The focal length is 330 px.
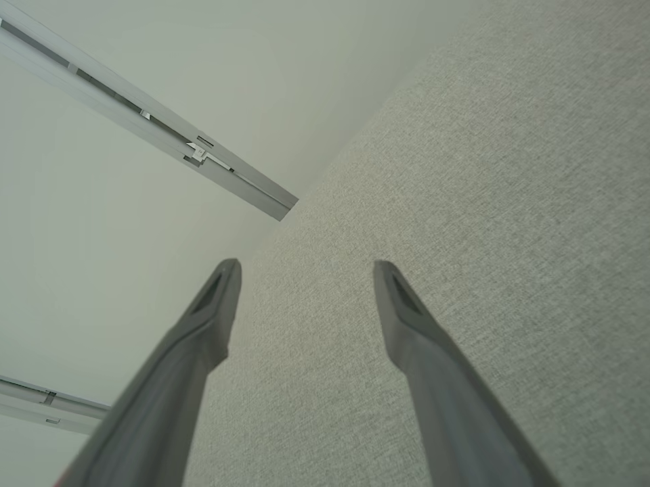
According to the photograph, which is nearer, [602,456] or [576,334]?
[602,456]

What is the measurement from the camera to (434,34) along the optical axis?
61.7 centimetres

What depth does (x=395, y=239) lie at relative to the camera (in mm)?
247

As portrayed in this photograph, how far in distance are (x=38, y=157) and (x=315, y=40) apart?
0.58 metres

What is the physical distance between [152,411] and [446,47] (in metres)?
0.40

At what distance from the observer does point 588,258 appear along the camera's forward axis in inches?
6.05

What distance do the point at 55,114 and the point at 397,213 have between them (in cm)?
67.8

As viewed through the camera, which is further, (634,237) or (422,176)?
(422,176)

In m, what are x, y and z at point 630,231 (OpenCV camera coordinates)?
(0.127, -0.005, 0.147)

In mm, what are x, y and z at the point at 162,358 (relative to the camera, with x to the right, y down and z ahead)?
(-35, 25, 69)

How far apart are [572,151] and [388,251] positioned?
118 millimetres

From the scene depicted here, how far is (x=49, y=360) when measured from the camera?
0.92 m

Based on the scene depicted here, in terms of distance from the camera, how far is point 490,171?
0.21 m

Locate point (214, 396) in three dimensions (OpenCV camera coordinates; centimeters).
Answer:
(-11.4, 16.0, 33.8)

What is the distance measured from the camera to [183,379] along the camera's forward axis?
0.07 metres

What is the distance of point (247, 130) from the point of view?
0.66 m

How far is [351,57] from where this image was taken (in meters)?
0.62

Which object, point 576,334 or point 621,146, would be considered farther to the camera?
point 621,146

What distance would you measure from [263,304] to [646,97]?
1.046 ft

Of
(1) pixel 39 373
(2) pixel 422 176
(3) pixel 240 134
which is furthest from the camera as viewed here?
(1) pixel 39 373

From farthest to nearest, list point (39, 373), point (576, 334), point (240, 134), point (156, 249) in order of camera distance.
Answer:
point (39, 373) > point (156, 249) > point (240, 134) > point (576, 334)

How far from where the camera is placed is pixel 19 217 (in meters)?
0.67

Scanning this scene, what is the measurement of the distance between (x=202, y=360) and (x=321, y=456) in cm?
16.9
